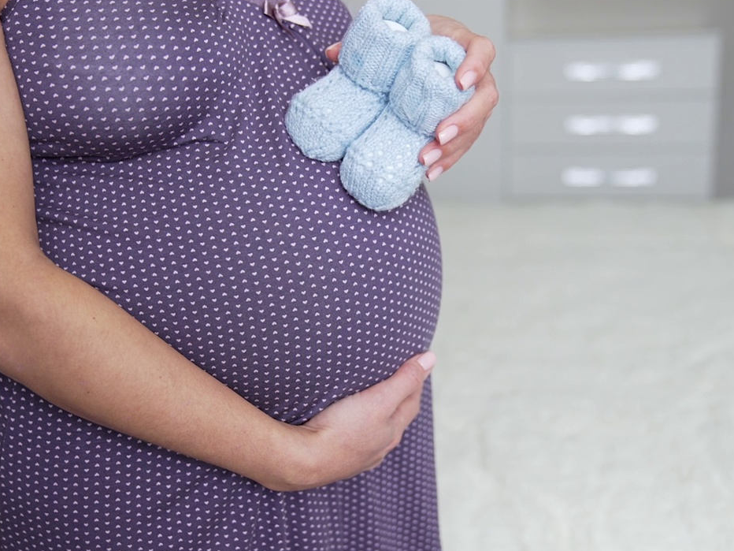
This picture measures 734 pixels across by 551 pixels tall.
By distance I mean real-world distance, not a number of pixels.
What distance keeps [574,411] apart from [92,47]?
2.59 feet

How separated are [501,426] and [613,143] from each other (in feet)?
7.58

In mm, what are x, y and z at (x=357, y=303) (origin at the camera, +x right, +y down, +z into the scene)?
(-7, 22, 641)

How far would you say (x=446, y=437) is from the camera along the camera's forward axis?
3.48 feet

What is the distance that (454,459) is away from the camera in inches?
39.9

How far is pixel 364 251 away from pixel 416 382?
134mm

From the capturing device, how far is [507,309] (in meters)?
1.41

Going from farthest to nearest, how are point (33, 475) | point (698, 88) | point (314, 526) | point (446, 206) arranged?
point (698, 88)
point (446, 206)
point (314, 526)
point (33, 475)

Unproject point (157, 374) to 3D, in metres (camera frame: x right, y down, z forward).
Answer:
(-0.14, 0.07, 0.55)

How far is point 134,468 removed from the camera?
609 mm

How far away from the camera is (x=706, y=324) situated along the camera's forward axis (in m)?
1.30

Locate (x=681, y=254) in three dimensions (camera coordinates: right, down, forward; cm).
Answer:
(64, -4, 162)

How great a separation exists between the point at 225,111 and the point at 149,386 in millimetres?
208

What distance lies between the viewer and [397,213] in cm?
67

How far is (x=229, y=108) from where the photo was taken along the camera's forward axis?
0.61 m

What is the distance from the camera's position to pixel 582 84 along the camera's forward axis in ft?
10.1

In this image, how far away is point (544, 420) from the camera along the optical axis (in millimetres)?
1073

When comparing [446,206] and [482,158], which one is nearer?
[446,206]

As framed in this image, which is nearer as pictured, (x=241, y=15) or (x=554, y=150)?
(x=241, y=15)

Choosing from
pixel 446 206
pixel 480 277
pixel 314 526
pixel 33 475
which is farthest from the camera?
pixel 446 206

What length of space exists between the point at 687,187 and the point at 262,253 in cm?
286

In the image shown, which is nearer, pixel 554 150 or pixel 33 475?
pixel 33 475

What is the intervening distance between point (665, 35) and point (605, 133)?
41cm
